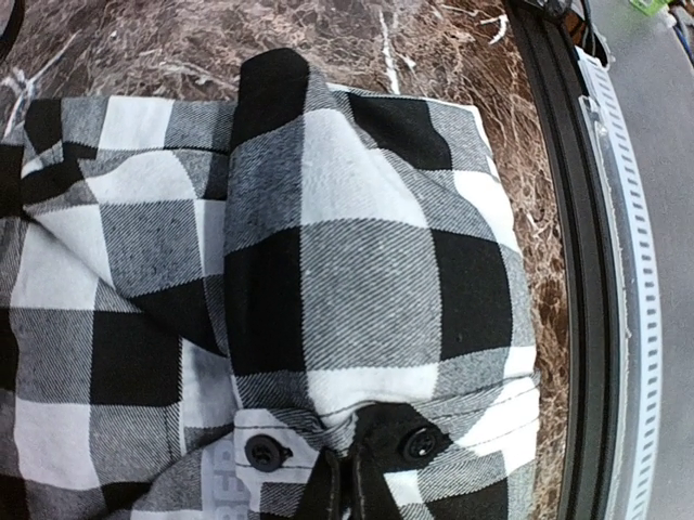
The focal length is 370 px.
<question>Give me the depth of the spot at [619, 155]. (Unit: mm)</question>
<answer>It's about 244 mm away.</answer>
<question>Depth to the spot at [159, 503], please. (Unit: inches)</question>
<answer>Looks like 4.4 in.</answer>
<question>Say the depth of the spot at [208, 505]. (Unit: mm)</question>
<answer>The depth is 118 mm.</answer>
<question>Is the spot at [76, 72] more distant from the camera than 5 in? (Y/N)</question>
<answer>Y</answer>
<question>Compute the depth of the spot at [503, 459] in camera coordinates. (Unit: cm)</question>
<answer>Looks like 10.6 cm.</answer>
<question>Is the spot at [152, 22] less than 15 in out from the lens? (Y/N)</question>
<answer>Y</answer>
